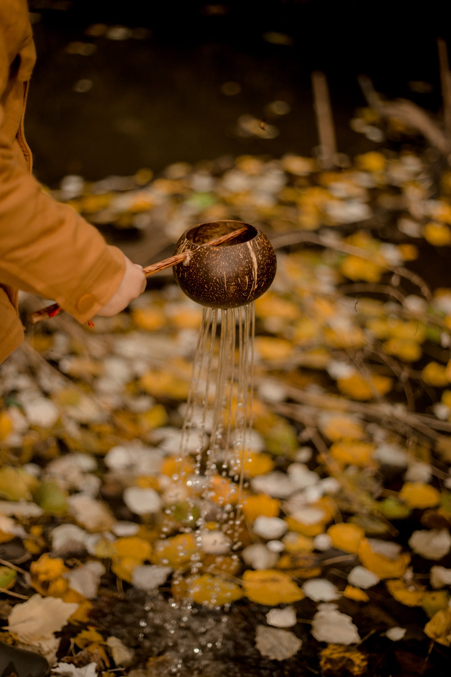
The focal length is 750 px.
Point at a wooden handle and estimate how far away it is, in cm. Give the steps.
Position in the image: (148, 272)
Endpoints: (28, 319), (245, 229)
Apparent size = √((245 − 28)² + (319 − 229)²) = 235 px
Real size ≈ 25.1 cm
Depth = focal length × real size / apparent size = 750 × 25.1 / 235 = 80.1 cm
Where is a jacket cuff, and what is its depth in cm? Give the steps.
Position in the image: (96, 285)
Endpoints: (74, 317), (122, 252)
Apparent size = √((122 − 74)² + (317 − 252)²) = 81 px
Real size ≈ 8.3 cm
Depth = focal length × real size / apparent size = 750 × 8.3 / 81 = 76.9 cm
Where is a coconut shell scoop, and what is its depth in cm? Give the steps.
Position in the image: (213, 265)
Endpoints: (30, 314), (274, 253)
Apparent size = √((274 − 30)² + (314 − 253)²) = 252 px
Real size ≈ 27.4 cm
Depth = focal length × real size / apparent size = 750 × 27.4 / 252 = 81.5 cm
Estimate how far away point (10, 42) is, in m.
0.759
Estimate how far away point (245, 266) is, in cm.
81.2
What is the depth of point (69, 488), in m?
1.122
